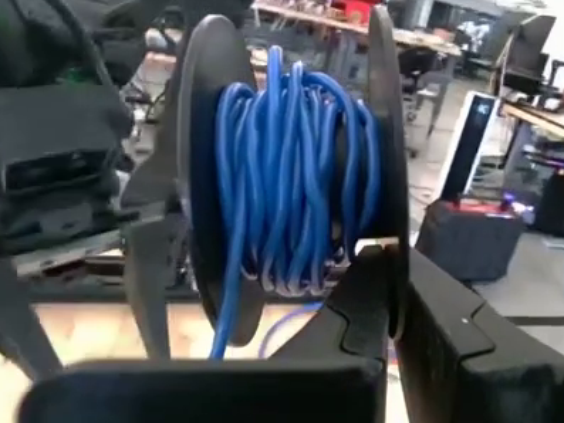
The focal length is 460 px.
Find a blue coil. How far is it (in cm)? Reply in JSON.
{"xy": [282, 122], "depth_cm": 10.9}
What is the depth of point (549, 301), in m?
2.329
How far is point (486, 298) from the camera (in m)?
2.228
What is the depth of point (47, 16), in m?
0.209
